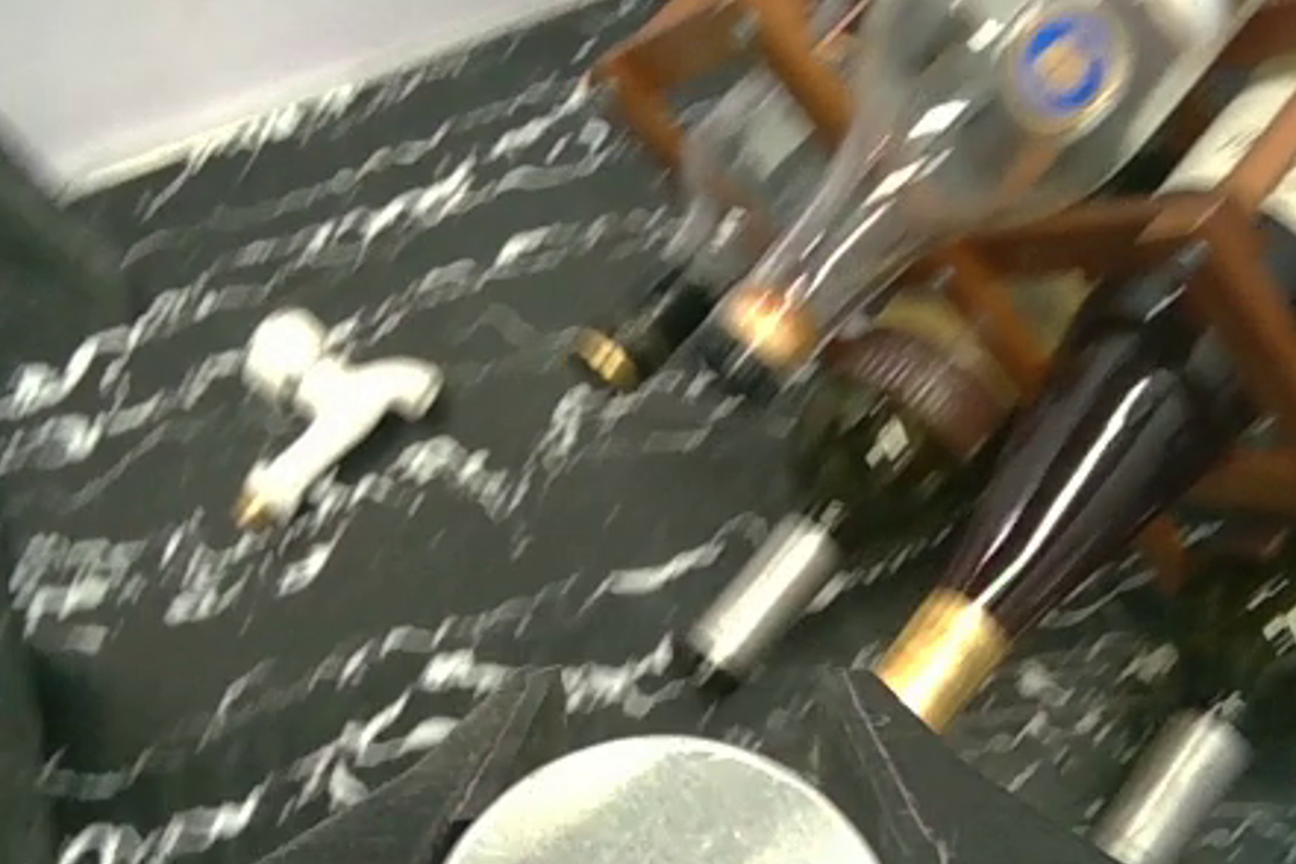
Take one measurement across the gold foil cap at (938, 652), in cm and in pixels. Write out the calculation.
Real size ≈ 2.8 cm
Opposite edges: (907, 626), (979, 687)
Size in the image = √((979 - 907)² + (687 - 626)²) = 94 px
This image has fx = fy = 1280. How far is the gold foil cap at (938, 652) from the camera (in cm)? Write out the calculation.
Distance = focal length × real size / size in the image = 1280 × 2.8 / 94 = 38.1 cm
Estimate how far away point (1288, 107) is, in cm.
35.0
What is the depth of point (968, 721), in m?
0.522
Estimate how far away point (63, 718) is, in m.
0.570
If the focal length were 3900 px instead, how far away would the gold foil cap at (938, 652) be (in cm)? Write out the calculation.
Distance = focal length × real size / size in the image = 3900 × 2.8 / 94 = 116.2 cm
